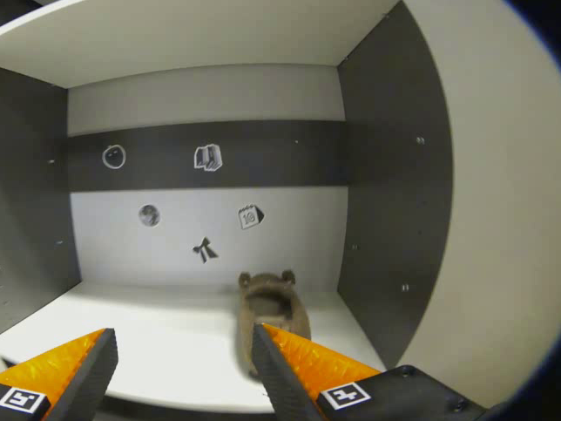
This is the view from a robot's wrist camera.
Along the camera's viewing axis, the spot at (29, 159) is 10.9 inches out.
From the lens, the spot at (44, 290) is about 12.0 inches away.
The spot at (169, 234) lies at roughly 17.0 inches from the camera.
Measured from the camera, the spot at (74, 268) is 15.7 inches away.
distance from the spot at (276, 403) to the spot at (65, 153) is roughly 20.5 inches
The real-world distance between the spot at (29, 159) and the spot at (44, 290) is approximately 9.7 inches.
